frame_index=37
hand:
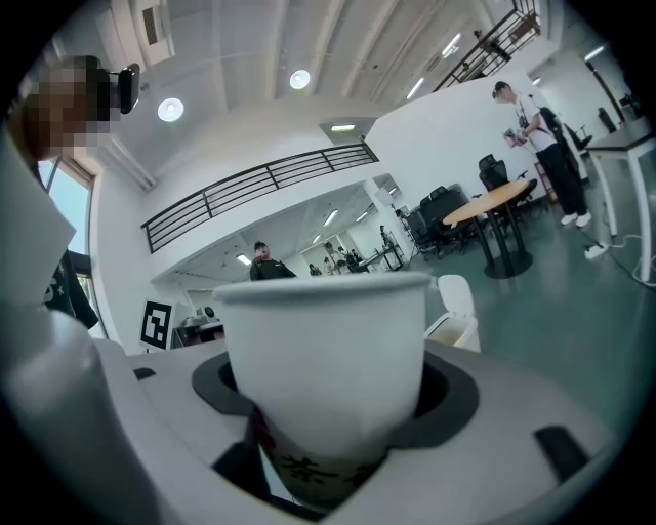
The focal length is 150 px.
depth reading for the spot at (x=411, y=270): 2.9 m
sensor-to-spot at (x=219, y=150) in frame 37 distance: 2.7 m
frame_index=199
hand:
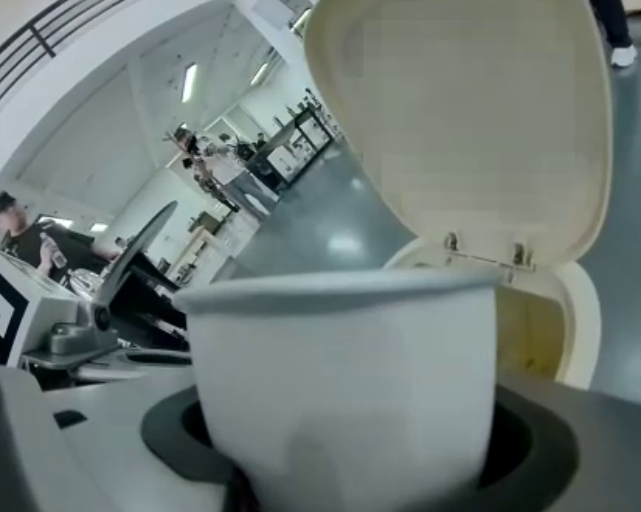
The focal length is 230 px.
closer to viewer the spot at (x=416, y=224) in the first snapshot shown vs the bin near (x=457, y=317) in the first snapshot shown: the bin near (x=457, y=317) in the first snapshot shown
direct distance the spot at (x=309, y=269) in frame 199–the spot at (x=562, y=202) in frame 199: 1.2 m
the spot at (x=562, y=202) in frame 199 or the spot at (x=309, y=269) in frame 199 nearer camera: the spot at (x=562, y=202) in frame 199
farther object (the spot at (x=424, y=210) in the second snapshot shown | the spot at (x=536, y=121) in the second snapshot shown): the spot at (x=424, y=210) in the second snapshot shown
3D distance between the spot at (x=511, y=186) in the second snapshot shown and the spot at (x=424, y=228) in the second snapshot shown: 0.1 m
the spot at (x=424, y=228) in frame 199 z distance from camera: 0.2 m
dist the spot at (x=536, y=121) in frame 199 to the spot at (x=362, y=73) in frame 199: 0.1 m
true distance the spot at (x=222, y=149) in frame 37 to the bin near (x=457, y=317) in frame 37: 4.8 m
